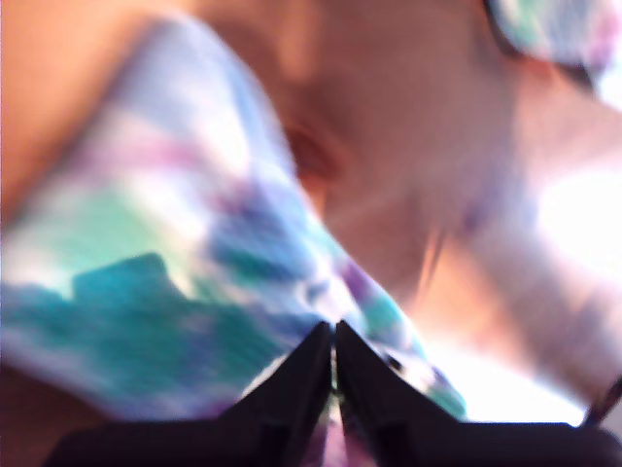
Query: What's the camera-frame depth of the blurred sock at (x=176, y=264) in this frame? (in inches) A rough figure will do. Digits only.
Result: 5
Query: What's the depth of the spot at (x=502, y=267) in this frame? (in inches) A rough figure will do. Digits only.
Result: 9
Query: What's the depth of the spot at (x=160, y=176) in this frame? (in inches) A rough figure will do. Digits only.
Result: 5
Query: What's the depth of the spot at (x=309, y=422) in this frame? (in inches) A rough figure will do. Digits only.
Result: 4
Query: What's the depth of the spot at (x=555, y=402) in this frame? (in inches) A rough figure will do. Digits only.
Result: 13
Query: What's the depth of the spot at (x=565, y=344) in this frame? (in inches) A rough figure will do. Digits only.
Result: 12
